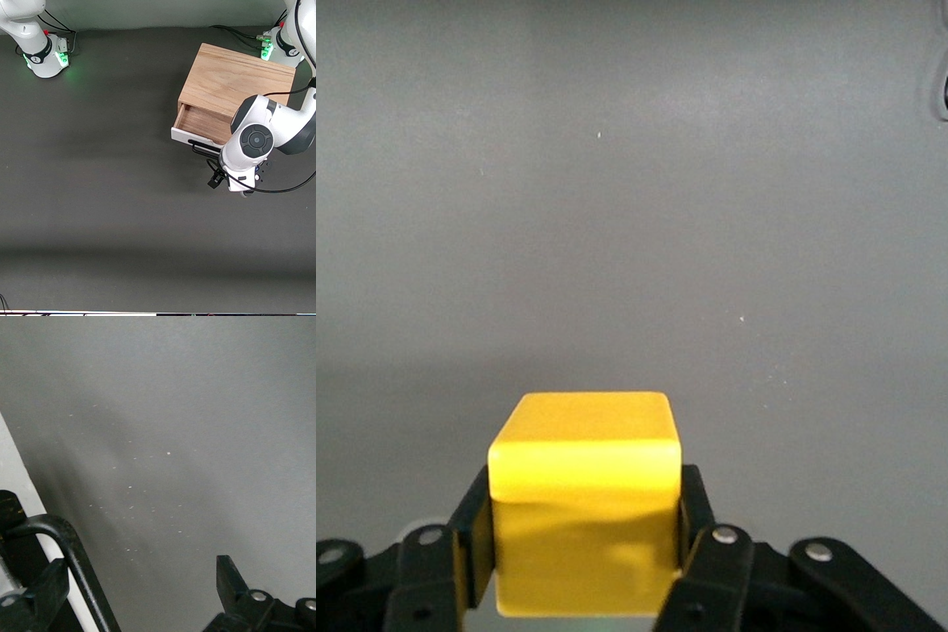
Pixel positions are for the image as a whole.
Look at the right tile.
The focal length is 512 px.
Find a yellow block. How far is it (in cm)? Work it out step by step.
Pixel: (583, 487)
Edges: (491, 504), (680, 504)
Span in pixels = 680 - 491 = 189 px
Actual span ≈ 4.8 cm
Distance from the camera = focal length · actual span / span in pixels = 512 · 4.8 / 189 = 13.0 cm
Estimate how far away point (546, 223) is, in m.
0.52
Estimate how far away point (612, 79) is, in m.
0.48
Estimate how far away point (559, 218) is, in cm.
51.5
